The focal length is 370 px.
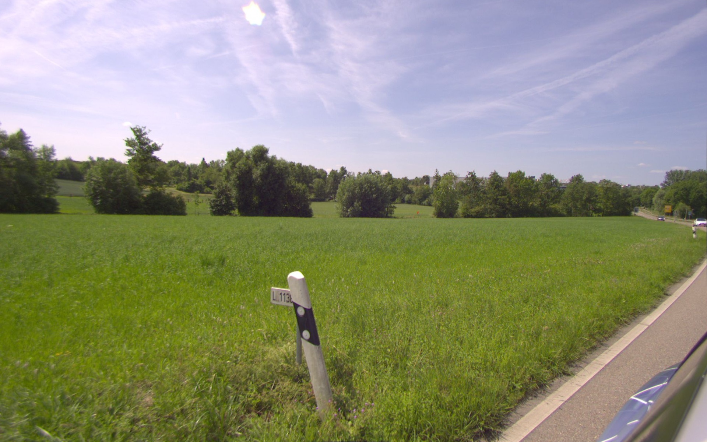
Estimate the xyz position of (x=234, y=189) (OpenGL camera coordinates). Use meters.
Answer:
(-21.85, 5.05, -70.11)

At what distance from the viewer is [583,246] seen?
53.4 feet

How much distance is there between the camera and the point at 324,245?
528 inches

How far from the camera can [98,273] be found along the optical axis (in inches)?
265

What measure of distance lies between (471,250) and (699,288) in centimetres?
570

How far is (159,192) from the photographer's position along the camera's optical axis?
60.5 m

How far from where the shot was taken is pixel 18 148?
5120 cm

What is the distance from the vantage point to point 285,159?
71.8 metres

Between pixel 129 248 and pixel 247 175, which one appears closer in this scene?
pixel 129 248

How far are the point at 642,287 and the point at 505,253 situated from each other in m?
5.00

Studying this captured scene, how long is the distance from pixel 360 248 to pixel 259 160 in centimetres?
6375

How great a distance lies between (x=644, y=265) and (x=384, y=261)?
7311 millimetres

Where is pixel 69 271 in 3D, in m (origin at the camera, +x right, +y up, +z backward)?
(-4.97, -0.93, -6.51)

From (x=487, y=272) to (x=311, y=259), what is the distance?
13.2 feet

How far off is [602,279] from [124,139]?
6663 centimetres

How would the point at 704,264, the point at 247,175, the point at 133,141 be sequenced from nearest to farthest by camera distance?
the point at 704,264 < the point at 133,141 < the point at 247,175

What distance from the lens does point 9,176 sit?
51.2m

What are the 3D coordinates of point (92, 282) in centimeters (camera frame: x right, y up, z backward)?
(-411, -101, -585)

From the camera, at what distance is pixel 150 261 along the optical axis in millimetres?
8129

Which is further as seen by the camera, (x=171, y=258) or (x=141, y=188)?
(x=141, y=188)

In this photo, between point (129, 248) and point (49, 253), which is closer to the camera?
point (49, 253)

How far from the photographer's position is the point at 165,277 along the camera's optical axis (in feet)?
21.6

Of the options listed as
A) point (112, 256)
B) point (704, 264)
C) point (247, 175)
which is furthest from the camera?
point (247, 175)
